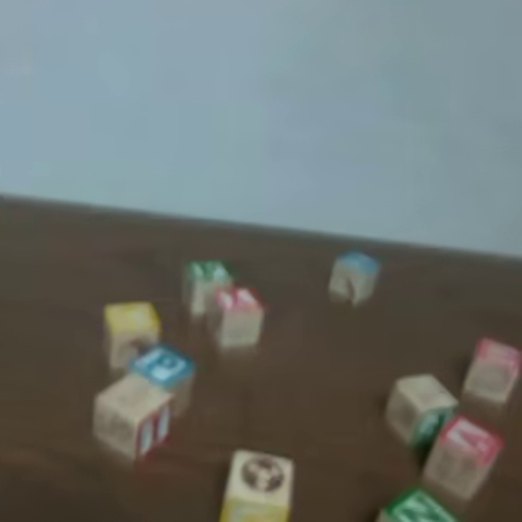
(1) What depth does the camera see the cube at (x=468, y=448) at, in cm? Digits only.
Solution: 32.4
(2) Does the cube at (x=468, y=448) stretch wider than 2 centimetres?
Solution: Yes.
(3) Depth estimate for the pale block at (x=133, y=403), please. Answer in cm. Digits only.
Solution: 31.0
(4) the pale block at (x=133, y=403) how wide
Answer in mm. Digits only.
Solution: 45
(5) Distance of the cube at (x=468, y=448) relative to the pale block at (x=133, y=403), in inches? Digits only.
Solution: 7.2
